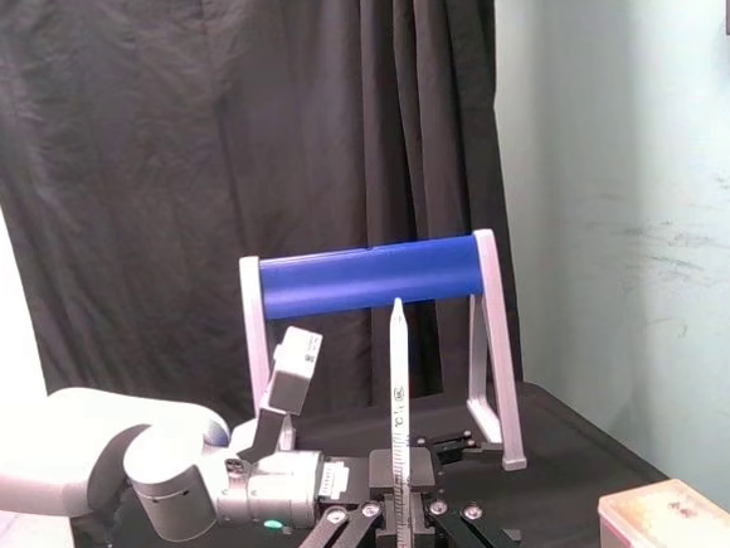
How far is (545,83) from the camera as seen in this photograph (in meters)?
1.116

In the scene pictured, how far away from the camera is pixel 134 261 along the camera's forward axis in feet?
4.390

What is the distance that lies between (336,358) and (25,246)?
0.946 meters

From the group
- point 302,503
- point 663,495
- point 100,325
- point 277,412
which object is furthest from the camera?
point 100,325

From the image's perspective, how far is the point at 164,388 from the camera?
138.4 cm

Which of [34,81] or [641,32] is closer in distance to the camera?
[641,32]

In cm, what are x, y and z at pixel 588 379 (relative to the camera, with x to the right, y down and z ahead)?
(51.6, 24.4, 112.9)

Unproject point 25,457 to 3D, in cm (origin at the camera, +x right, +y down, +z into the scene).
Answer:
(-25.8, 14.0, 37.4)

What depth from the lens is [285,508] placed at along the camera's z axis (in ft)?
1.201

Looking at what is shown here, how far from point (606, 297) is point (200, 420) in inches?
34.77

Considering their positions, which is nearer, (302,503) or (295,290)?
(302,503)

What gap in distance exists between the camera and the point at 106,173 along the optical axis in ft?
4.303

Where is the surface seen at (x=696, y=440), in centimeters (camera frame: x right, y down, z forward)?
(57.2, 28.6, 83.4)

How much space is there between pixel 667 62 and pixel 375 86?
527mm

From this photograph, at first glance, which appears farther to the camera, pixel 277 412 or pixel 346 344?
pixel 346 344

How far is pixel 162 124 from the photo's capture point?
1262mm

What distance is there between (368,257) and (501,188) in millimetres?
448

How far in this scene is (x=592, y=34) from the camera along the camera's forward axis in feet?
3.095

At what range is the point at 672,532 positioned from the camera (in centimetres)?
38.3

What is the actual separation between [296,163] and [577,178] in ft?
2.115

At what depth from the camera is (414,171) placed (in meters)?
1.014

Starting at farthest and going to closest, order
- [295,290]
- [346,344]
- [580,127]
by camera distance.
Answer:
[346,344], [580,127], [295,290]

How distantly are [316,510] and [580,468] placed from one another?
0.350 metres
